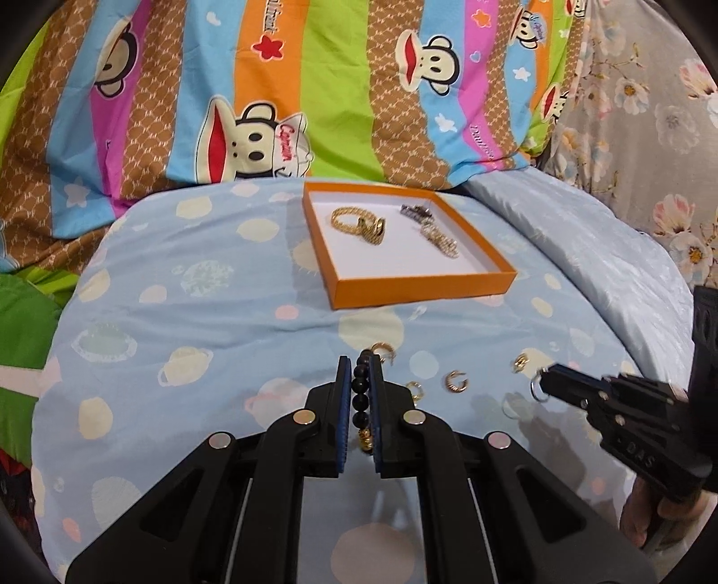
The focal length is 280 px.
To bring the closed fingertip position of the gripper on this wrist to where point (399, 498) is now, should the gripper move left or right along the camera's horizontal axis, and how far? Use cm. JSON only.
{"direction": "right", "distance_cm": 2.4}

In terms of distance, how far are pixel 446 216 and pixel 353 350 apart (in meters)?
0.274

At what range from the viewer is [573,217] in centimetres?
54.4

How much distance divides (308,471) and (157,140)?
21.78 inches

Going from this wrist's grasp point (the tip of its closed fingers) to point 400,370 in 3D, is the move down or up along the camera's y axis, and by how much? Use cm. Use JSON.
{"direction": "down", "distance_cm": 2.3}

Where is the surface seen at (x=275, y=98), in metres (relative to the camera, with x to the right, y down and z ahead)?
(-0.151, -0.352, 0.397)

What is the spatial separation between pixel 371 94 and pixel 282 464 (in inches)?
24.23

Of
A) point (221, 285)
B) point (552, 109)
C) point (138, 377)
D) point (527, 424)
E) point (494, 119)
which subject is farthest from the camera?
point (552, 109)

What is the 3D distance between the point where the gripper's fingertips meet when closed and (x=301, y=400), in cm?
6.2

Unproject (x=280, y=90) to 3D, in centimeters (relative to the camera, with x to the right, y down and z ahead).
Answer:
(-14.3, -36.9, 39.5)

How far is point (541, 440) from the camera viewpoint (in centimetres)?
16.0

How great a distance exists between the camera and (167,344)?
16.9 centimetres

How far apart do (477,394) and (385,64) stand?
2.092 feet

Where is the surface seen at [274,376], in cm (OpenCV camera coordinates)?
(-5.6, 5.7, 17.4)

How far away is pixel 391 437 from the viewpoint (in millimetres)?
69

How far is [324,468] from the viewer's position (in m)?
0.064

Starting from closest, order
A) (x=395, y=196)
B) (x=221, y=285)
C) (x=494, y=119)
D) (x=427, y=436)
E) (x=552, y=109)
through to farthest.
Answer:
(x=427, y=436)
(x=221, y=285)
(x=395, y=196)
(x=494, y=119)
(x=552, y=109)

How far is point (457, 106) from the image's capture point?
1.875ft

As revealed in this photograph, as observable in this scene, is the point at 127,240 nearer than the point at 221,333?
No

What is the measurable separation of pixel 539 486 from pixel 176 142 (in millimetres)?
577

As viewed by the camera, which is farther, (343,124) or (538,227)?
(343,124)

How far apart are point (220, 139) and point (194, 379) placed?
16.14 inches

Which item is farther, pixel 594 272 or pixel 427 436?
pixel 594 272

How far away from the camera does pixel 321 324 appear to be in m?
0.215

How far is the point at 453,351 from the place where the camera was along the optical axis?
216 millimetres

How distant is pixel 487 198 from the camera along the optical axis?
0.500 metres

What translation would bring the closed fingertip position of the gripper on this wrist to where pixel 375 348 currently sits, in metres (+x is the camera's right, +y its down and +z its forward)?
(0.013, 0.008, 0.075)
